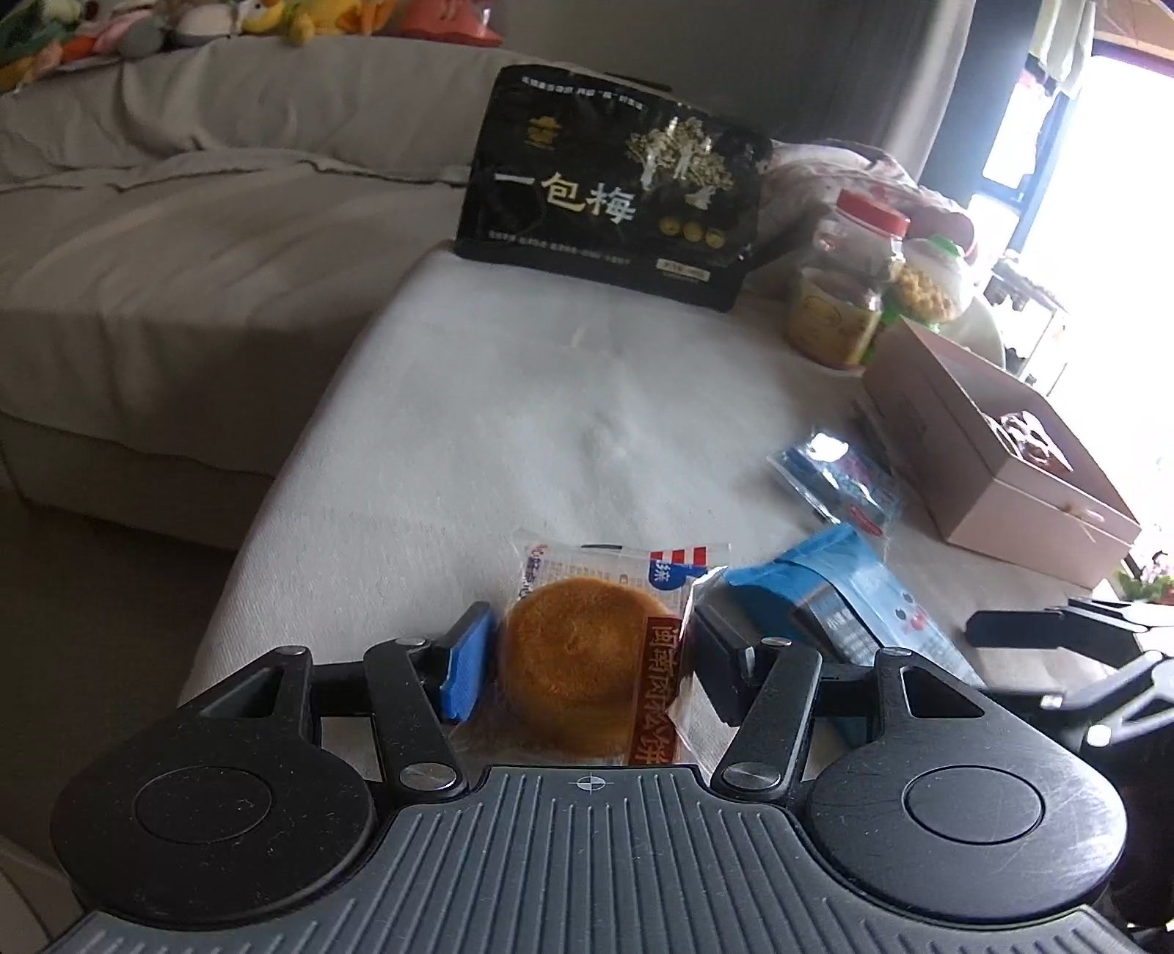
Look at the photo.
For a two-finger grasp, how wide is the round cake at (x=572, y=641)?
A grasp on the round cake at (x=572, y=641) requires a jaw opening of about 3.4cm.
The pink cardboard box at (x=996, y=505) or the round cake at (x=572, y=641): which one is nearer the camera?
Of the pink cardboard box at (x=996, y=505) and the round cake at (x=572, y=641), the one in front from the camera's view is the round cake.
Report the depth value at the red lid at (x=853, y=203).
The estimated depth of the red lid at (x=853, y=203) from the camera is 36.2cm.
